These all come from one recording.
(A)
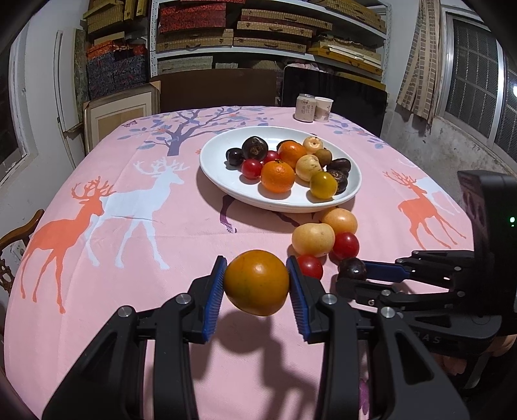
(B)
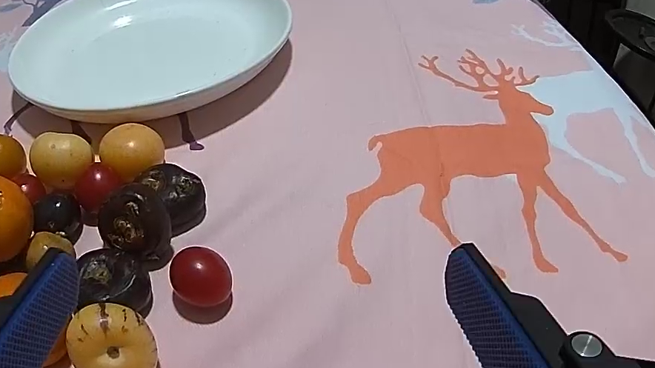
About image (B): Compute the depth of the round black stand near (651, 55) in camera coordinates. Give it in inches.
about 37.9 inches

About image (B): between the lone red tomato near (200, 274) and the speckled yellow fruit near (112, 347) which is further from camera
the lone red tomato

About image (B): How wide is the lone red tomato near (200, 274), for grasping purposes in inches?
about 1.2 inches

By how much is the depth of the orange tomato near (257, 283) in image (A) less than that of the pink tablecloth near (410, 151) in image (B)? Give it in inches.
7.9 inches

